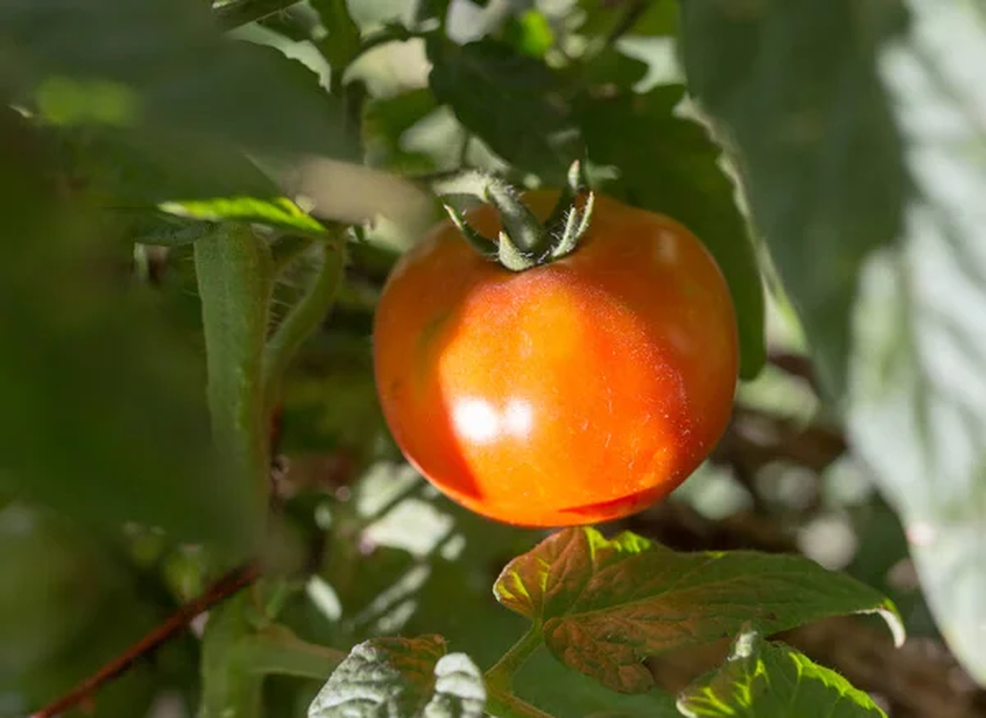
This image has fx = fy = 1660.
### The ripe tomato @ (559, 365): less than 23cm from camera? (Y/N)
N

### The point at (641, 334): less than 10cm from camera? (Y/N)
N

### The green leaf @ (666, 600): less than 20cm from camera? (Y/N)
N

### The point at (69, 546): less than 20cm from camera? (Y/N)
N

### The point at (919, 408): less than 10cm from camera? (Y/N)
N

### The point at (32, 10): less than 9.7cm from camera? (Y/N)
N

